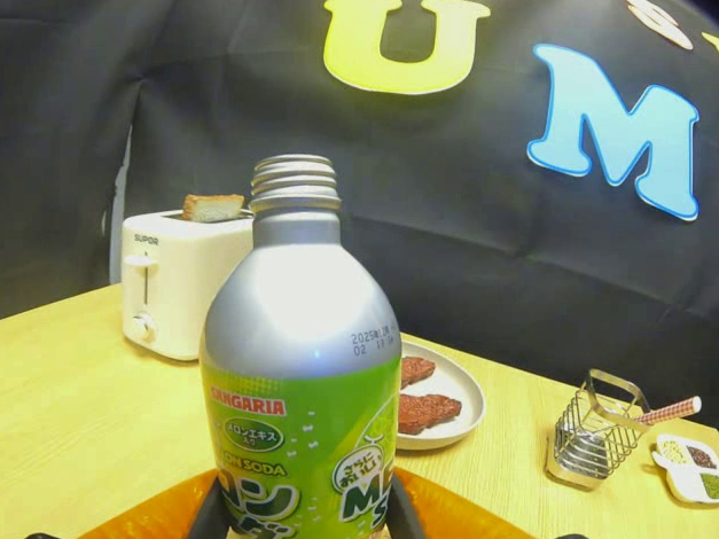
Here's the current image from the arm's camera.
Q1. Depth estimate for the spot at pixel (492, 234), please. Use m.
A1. 0.584 m.

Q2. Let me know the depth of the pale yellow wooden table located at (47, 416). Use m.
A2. 0.228 m.

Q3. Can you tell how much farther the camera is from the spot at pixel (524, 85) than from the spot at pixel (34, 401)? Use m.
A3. 0.281 m.

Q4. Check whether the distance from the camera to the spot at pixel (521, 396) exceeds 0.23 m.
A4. Yes.

